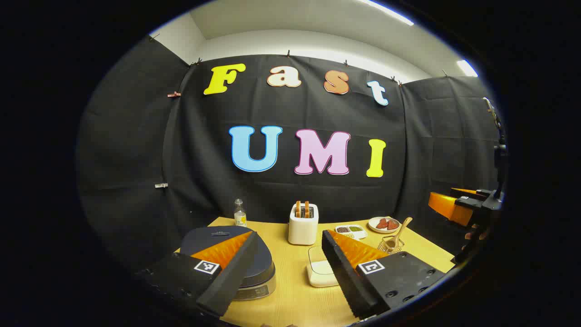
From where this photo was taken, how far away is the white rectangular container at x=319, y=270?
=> about 37.0 centimeters
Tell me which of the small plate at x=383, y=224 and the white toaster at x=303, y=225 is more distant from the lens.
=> the small plate
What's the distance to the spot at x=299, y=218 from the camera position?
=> about 56.1 centimeters
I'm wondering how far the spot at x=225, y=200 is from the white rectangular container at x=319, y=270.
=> about 69.0 centimeters
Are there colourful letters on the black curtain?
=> Yes, there are large colourful letters on the black curtain.
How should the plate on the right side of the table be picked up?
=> Grip the rim and keep it level.
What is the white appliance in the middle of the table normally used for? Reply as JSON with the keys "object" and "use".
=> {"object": "toaster", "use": "toasting slices of bread"}
